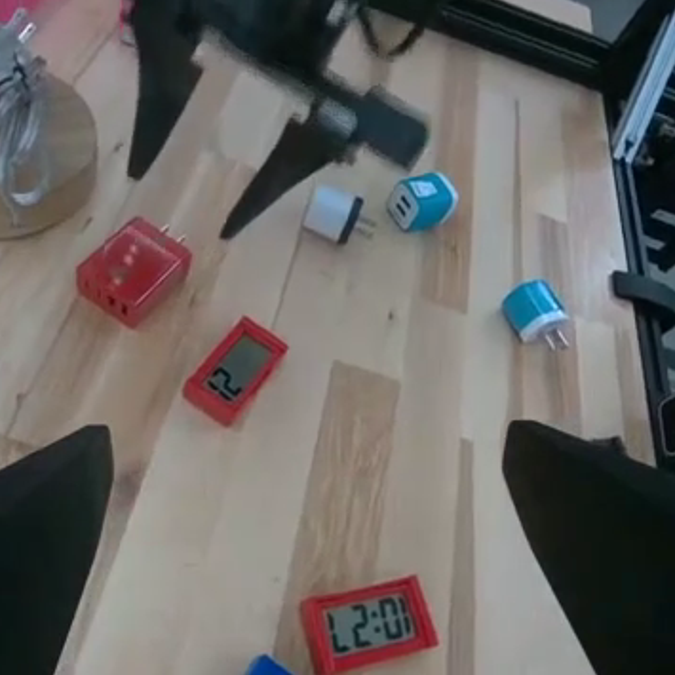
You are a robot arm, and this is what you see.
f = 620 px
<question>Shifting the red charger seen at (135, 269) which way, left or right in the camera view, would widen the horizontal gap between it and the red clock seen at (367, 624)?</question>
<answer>left</answer>
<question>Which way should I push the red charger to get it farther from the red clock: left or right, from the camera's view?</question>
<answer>left</answer>
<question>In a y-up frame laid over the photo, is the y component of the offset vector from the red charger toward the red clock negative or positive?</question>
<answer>negative</answer>
